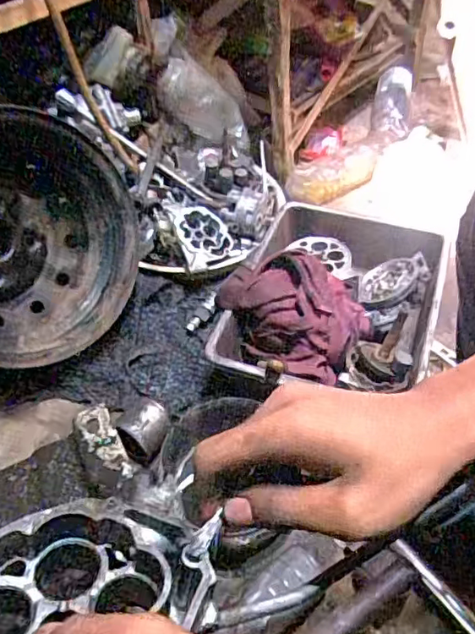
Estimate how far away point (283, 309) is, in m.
0.778
